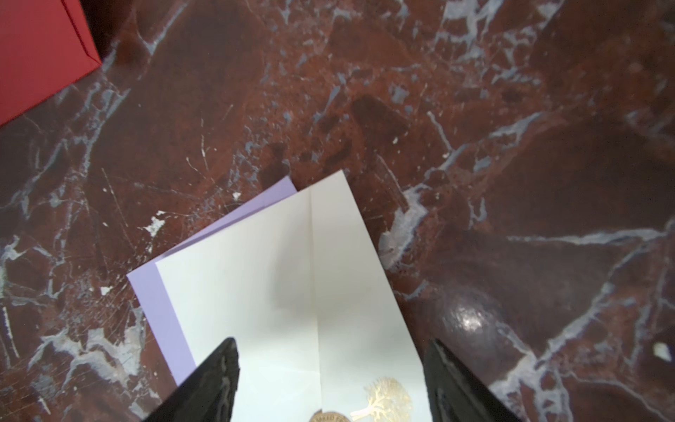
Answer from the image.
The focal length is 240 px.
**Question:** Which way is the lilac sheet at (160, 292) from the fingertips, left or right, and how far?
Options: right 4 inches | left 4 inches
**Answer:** left 4 inches

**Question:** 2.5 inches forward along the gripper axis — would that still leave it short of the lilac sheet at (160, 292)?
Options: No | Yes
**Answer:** No

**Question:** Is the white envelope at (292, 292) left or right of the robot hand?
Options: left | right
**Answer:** left

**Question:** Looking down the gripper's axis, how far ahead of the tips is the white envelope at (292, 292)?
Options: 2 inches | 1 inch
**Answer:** 1 inch

